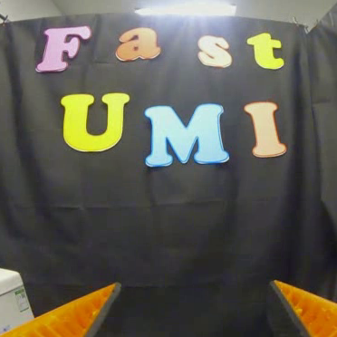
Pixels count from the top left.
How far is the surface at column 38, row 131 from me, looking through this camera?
127.8 centimetres

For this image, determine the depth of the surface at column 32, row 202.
118.9 centimetres

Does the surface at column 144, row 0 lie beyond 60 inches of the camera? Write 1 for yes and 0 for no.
1

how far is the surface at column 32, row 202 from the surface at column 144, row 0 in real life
332.7 centimetres

